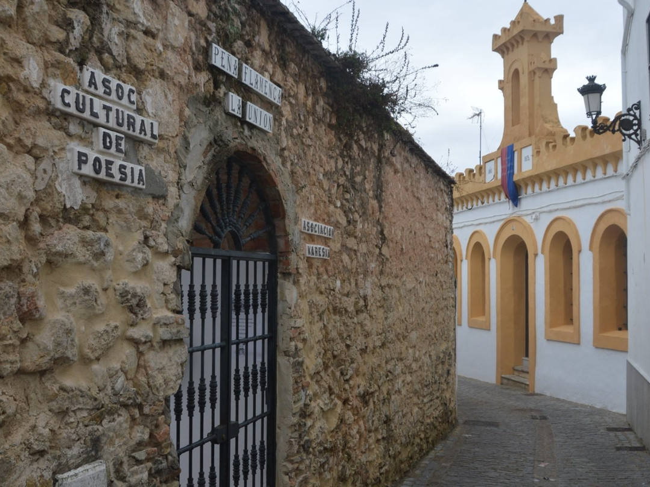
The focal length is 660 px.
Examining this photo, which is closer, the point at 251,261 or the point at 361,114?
the point at 251,261

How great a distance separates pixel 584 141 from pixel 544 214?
6.95 feet

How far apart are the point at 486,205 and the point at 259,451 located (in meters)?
14.8

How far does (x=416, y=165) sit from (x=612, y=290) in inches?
286

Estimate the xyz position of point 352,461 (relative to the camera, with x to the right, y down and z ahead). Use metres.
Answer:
(0.24, 1.91, 5.73)

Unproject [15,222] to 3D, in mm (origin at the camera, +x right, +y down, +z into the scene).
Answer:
(-1102, -76, 2346)

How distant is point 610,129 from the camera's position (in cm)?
976

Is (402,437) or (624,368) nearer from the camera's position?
(402,437)

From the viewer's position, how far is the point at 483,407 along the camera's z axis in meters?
13.2

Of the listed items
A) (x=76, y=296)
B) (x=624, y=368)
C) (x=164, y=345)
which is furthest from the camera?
(x=624, y=368)

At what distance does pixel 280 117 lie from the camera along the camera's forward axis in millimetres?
4551

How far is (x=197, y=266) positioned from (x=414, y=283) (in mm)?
4157

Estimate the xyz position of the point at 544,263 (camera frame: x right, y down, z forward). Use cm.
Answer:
(515, 46, 1542)

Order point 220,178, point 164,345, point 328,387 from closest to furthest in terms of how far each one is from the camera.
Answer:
point 164,345 < point 220,178 < point 328,387

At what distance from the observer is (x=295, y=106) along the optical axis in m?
4.79

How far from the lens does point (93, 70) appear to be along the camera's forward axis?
2.72 metres

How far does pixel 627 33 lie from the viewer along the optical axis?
1044 centimetres

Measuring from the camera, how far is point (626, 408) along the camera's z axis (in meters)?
11.7

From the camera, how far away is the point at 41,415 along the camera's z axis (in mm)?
2432

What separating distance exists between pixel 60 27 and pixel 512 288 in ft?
52.4

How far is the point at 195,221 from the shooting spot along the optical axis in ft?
12.7

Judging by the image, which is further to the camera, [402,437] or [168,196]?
[402,437]

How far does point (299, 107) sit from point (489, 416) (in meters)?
8.89
